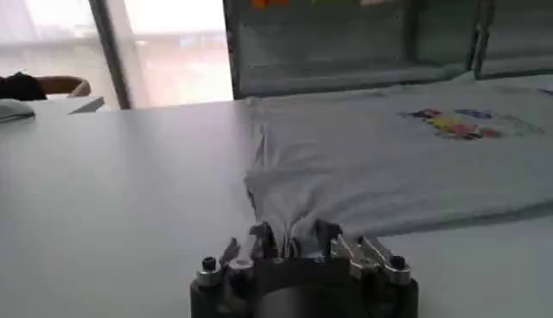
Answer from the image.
Checking: how far is the fabric near [285, 233] from my camera right now (cm)?
21.2 cm
Checking: how far is the spot at pixel [419, 270] from my camera right now (cm)?
19.0 cm
Checking: how far is the spot at pixel [373, 228] from my camera right now (cm)?
22.0 cm
Checking: how far is the spot at pixel [153, 289] from my camera right now (cm)?
18.7 cm
